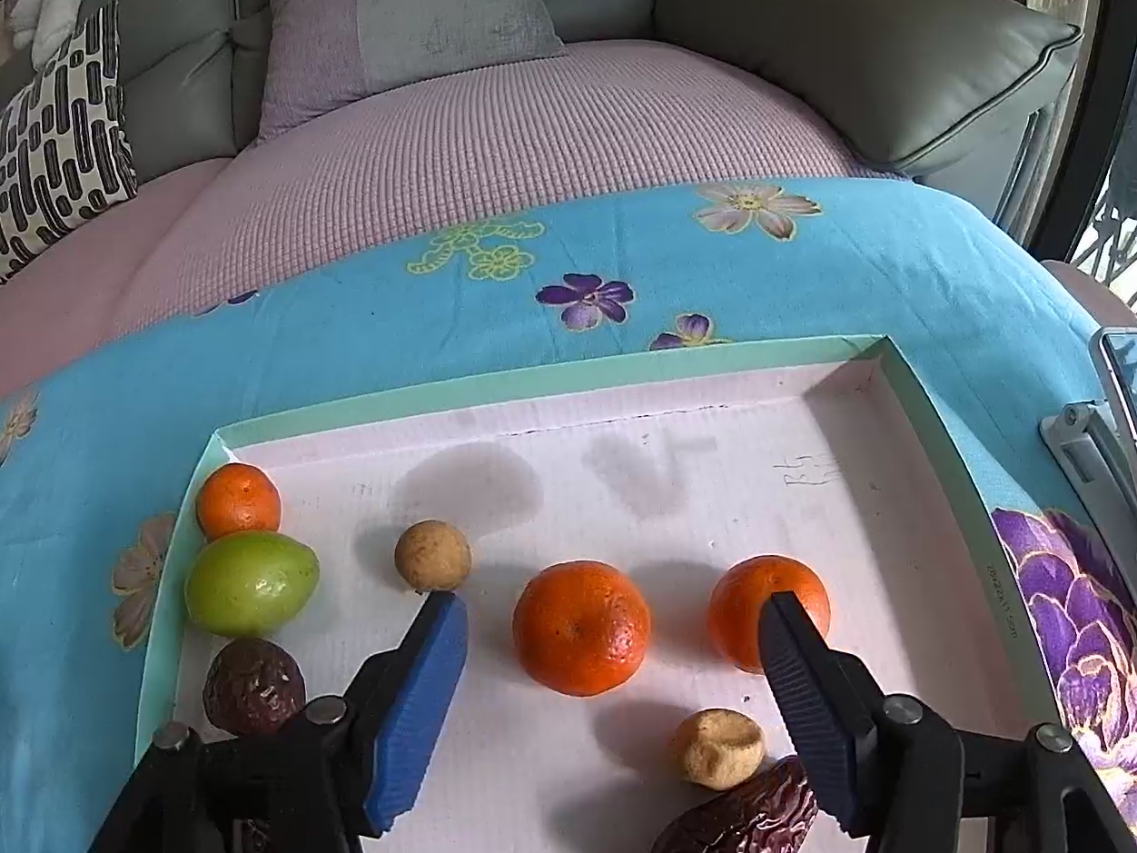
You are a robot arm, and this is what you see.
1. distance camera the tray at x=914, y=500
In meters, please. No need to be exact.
0.19
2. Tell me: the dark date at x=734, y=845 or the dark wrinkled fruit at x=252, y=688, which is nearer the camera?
dark date
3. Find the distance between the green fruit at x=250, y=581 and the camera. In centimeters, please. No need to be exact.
16
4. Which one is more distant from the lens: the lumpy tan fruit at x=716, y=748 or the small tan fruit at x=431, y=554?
small tan fruit
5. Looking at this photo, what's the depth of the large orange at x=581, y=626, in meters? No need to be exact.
0.14
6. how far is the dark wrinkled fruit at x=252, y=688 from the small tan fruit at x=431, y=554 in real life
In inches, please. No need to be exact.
3
